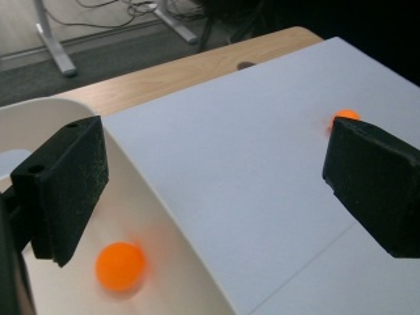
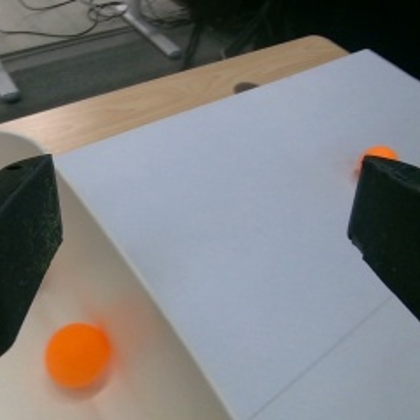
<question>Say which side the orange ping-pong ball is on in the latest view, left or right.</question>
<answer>left</answer>
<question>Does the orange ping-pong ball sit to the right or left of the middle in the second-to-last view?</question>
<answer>left</answer>
